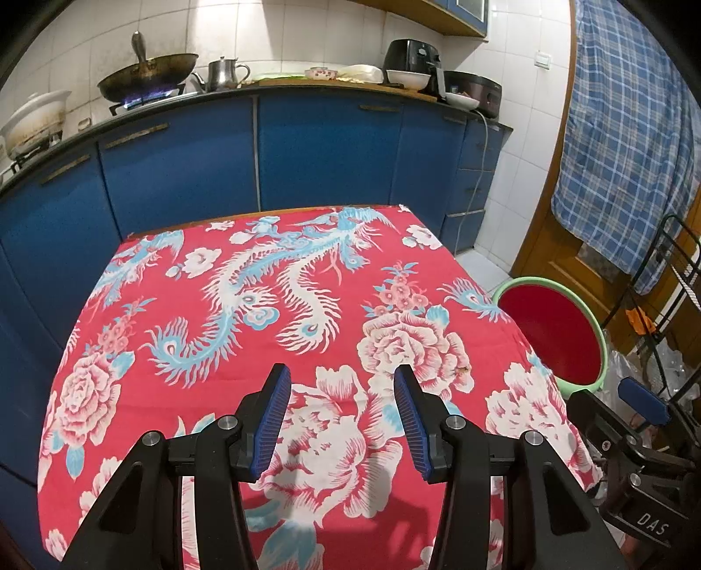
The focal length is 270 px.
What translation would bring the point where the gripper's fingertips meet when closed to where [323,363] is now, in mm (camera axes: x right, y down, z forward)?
(-19, 22, 106)

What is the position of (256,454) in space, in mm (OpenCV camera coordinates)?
(-26, 45, 67)

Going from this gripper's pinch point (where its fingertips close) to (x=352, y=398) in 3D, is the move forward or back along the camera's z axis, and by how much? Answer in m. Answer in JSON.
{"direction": "forward", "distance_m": 0.082}

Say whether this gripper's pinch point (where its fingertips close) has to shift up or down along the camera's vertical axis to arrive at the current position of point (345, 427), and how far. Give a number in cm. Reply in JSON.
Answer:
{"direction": "down", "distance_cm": 6.4}

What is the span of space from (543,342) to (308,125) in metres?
0.749

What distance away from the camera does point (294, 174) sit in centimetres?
66.1

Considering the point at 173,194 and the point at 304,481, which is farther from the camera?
the point at 173,194

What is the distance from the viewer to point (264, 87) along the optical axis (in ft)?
1.487

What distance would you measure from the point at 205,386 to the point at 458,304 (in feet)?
0.936

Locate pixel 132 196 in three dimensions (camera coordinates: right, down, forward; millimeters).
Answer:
(-483, -235, 438)

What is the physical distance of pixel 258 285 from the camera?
12.22 inches

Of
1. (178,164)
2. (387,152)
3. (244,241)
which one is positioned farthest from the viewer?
(387,152)

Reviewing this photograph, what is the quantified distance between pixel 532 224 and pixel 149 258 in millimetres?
1522

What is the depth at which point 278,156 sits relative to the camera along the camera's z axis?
604 millimetres

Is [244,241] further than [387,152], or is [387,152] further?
[387,152]

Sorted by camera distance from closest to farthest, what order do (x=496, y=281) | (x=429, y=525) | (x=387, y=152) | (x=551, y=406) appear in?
(x=429, y=525), (x=551, y=406), (x=387, y=152), (x=496, y=281)

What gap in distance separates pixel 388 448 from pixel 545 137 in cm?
145.7

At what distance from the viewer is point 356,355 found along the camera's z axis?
0.807 feet

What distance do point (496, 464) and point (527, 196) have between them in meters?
1.482

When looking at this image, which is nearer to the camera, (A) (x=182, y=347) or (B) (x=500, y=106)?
(A) (x=182, y=347)

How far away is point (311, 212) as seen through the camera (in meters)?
0.456

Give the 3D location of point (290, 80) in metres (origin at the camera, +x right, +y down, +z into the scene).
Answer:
(-0.132, -0.525, 0.483)

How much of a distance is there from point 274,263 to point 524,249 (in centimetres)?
138.7

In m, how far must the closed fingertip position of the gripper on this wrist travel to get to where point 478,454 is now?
0.080

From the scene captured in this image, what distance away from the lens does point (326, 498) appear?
152 millimetres

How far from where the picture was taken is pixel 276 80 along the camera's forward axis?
47.1cm

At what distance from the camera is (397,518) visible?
5.54 inches
